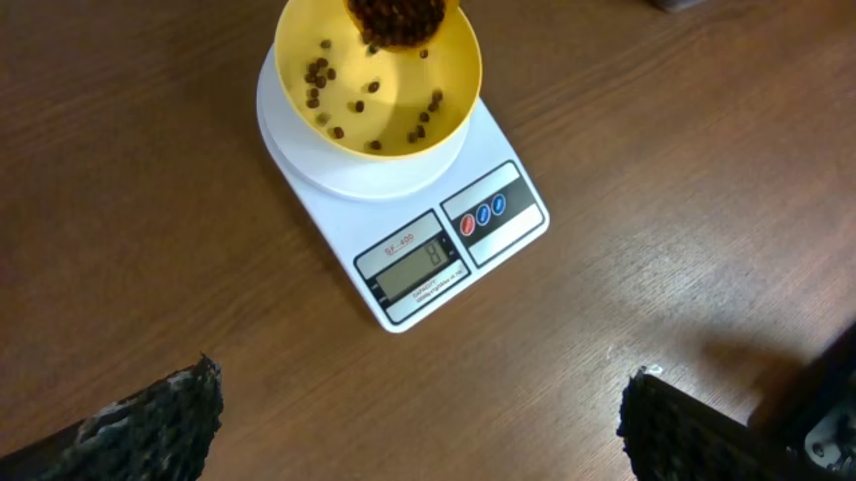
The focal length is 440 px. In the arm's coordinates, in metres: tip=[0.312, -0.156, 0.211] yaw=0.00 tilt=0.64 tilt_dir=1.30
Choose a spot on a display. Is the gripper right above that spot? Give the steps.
Display: pixel (425, 258)
Spot straight below the gripper: (368, 334)
Offset right in the image ≈ 0.039 m
Offset up in the image ≈ 0.054 m
Image right, in the arm's axes = (cos(yaw), sin(yaw)) = (cos(0.00), sin(0.00)) = (1.000, 0.000)
Image up, in the arm's axes = (-sin(yaw), cos(yaw)) = (0.000, 1.000)
Move = offset right · image right + offset up · image up = 0.039 · (1.000, 0.000) + 0.054 · (0.000, 1.000) = (0.039, 0.054) m
Target = tip + move = (0.312, -0.156) + (0.039, 0.054) = (0.351, -0.102) m
Length of the move = √(0.039² + 0.054²) = 0.067 m
Lined up (within 0.02 m)? 0.067 ≥ 0.02, so no
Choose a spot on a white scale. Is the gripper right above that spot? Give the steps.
White scale: pixel (425, 218)
Spot straight below the gripper: (368, 334)
Offset right in the image ≈ 0.038 m
Offset up in the image ≈ 0.082 m
Image right, in the arm's axes = (cos(yaw), sin(yaw)) = (cos(0.00), sin(0.00)) = (1.000, 0.000)
Image up, in the arm's axes = (-sin(yaw), cos(yaw)) = (0.000, 1.000)
Move = offset right · image right + offset up · image up = 0.038 · (1.000, 0.000) + 0.082 · (0.000, 1.000) = (0.038, 0.082) m
Target = tip + move = (0.312, -0.156) + (0.038, 0.082) = (0.350, -0.074) m
Length of the move = √(0.038² + 0.082²) = 0.090 m
Lined up (within 0.02 m)? 0.090 ≥ 0.02, so no
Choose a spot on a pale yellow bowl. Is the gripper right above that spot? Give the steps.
Pale yellow bowl: pixel (411, 75)
Spot straight below the gripper: (368, 334)
Offset right in the image ≈ 0.022 m
Offset up in the image ≈ 0.176 m
Image right, in the arm's axes = (cos(yaw), sin(yaw)) = (cos(0.00), sin(0.00)) = (1.000, 0.000)
Image up, in the arm's axes = (-sin(yaw), cos(yaw)) = (0.000, 1.000)
Move = offset right · image right + offset up · image up = 0.022 · (1.000, 0.000) + 0.176 · (0.000, 1.000) = (0.022, 0.176) m
Target = tip + move = (0.312, -0.156) + (0.022, 0.176) = (0.334, 0.020) m
Length of the move = √(0.022² + 0.176²) = 0.177 m
Lined up (within 0.02 m)? 0.177 ≥ 0.02, so no
